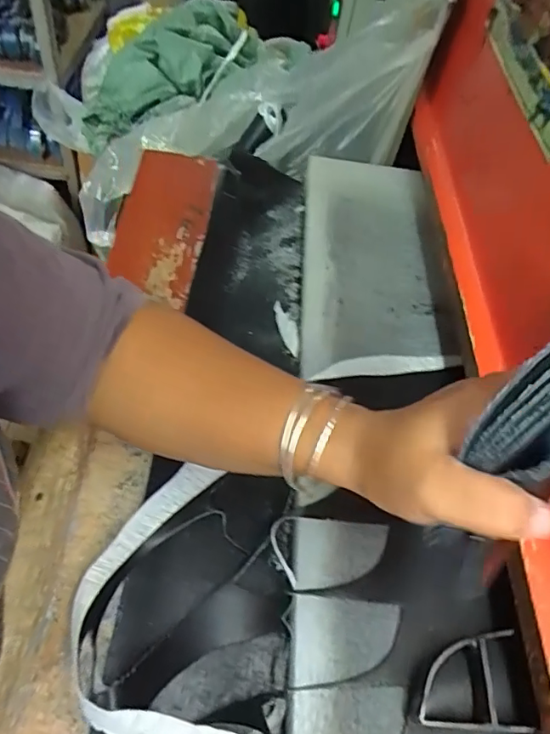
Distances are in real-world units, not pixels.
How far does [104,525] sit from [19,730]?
5.86 inches

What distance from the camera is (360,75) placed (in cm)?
74.2

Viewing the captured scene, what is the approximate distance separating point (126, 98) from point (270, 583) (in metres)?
1.14

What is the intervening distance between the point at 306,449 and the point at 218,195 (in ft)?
1.62

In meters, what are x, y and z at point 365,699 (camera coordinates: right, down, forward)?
(0.067, 0.245, 0.379)

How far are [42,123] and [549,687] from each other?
1479 millimetres

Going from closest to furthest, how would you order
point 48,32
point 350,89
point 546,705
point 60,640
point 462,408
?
point 462,408 < point 546,705 < point 60,640 < point 350,89 < point 48,32

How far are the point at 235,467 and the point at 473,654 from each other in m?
0.23

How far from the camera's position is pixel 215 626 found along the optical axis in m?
0.42

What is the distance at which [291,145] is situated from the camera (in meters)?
0.82

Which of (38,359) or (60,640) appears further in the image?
(60,640)

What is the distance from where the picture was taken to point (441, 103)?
2.407ft

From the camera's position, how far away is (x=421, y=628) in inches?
16.15

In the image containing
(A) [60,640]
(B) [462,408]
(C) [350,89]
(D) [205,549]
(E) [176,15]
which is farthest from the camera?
(E) [176,15]

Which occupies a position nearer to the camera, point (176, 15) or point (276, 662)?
point (276, 662)

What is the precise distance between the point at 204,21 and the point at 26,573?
3.747ft

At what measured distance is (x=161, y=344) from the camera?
33.7 centimetres

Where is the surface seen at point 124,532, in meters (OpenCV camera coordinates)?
(-0.123, 0.135, 0.421)

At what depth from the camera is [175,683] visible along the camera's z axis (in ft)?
1.28

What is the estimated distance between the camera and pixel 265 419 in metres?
0.31

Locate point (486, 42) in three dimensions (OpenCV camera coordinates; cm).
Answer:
(24.1, -36.9, 59.6)

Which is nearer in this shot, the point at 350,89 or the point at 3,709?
the point at 3,709

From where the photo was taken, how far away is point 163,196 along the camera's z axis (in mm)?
691
